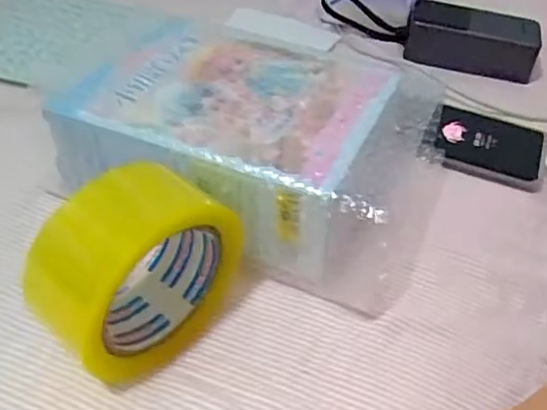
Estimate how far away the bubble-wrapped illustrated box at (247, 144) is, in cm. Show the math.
Endpoints: (48, 97), (422, 242)
Actual span ≈ 28.8 cm
Span in the image = √((422 − 48)² + (242 − 97)²) = 401 px
Focal length ≈ 610 px
Depth = focal length × actual span ÷ span in the image = 610 × 28.8 ÷ 401 = 43.8 cm
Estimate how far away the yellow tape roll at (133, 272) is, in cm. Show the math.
Endpoints: (206, 193), (61, 340)
Actual span ≈ 11.5 cm
Span in the image = √((206 − 61)² + (340 − 193)²) = 206 px
Depth = focal length × actual span ÷ span in the image = 610 × 11.5 ÷ 206 = 34.1 cm
